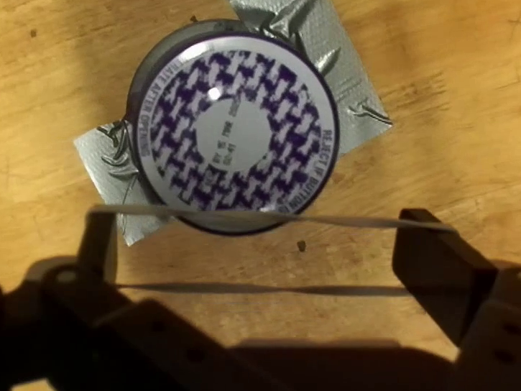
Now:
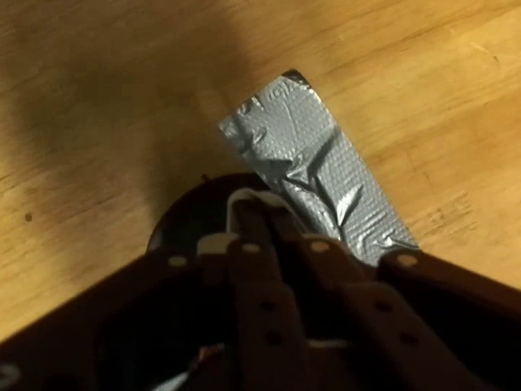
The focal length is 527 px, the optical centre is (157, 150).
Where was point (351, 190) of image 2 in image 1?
[329, 52]
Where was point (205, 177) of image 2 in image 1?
[193, 19]
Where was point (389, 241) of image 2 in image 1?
[360, 109]
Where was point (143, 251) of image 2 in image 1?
[129, 81]
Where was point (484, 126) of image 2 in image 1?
[465, 6]
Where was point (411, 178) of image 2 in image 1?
[388, 49]
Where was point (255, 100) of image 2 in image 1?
out of view
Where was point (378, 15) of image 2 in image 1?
out of view
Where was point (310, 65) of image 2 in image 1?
out of view
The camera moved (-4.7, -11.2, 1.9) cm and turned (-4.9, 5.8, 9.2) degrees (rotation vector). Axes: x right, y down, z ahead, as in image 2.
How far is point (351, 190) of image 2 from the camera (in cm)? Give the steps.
In image 1: (329, 52)
Lens distortion: small
With the camera's turn undone = (329, 52) rotated by (4.9, -5.8, -9.2) degrees = (254, -14)
Parallax in y = -14 - 190 = -204 px
Pixels from centre = -14 - 150 = -164 px
Depth = (focal length * move down - pixels from centre * move ahead) / parallax = (527 * (-11.2) - (-164) * 1.9) / (-204) = (-5902.4 - (-311.6)) / (-204) = -5590.8 / (-204) = 27.4 cm
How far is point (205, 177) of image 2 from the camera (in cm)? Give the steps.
In image 1: (193, 19)
Lens distortion: small
With the camera's turn undone = (193, 19) rotated by (4.9, -5.8, -9.2) degrees = (114, -30)
Parallax in y = -30 - 177 = -207 px
Pixels from centre = -30 - 150 = -180 px
Depth = (focal length * move down - pixels from centre * move ahead) / parallax = (527 * (-11.2) - (-180) * 1.9) / (-207) = (-5902.4 - (-342)) / (-207) = -5560.4 / (-207) = 26.9 cm
